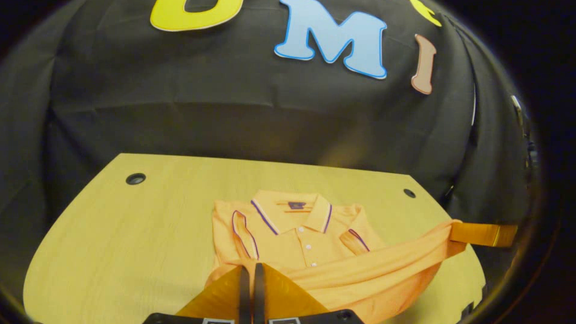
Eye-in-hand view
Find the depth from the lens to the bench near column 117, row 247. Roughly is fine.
Somewhere near 0.21 metres.

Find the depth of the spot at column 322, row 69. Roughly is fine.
Somewhere near 0.53 metres.

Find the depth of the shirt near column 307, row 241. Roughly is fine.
Somewhere near 0.34 metres.

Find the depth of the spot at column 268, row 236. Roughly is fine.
Somewhere near 0.34 metres.

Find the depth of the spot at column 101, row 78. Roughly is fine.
Somewhere near 0.37 metres.

